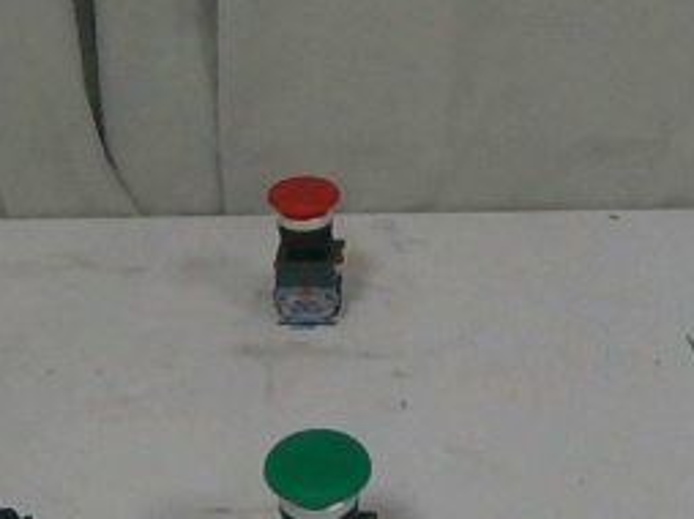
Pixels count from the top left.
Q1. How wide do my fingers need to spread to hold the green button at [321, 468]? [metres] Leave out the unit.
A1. 0.036

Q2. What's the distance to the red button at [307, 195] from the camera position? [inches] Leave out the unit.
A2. 22.3

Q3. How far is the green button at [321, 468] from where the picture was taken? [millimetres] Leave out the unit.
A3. 383

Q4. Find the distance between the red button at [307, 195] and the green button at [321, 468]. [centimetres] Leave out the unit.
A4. 21.2

